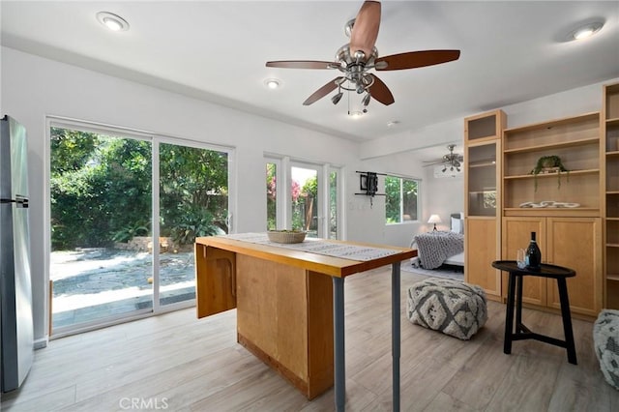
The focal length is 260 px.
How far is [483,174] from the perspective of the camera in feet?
11.4

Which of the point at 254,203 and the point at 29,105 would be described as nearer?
the point at 29,105

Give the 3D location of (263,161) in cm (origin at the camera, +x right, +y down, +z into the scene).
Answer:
(-66, -64, 381)

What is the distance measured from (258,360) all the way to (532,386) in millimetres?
1850

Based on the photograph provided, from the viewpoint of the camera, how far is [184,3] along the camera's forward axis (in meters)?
1.70

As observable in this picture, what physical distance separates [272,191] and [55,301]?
8.71 feet

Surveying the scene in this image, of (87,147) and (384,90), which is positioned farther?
(87,147)

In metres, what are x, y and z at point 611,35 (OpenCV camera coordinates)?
(2.33, -1.31, 2.03)

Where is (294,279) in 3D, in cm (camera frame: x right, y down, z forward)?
(-10, 47, 170)

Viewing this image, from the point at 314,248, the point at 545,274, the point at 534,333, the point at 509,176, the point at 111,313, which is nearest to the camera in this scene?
the point at 314,248

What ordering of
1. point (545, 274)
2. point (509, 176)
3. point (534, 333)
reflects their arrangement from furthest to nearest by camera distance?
point (509, 176)
point (534, 333)
point (545, 274)

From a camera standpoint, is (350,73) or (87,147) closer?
(350,73)

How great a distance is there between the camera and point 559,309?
2812 mm

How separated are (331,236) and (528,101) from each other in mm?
3384

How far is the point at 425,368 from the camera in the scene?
1.88 meters

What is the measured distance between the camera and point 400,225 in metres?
6.62

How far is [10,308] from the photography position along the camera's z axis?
5.48 feet

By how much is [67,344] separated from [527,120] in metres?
5.40

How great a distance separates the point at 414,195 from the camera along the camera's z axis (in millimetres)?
7316

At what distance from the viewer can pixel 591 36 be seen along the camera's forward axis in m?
2.04

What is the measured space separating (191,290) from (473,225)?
3.70 m

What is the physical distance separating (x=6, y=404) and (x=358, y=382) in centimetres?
213

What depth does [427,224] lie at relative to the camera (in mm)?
7535
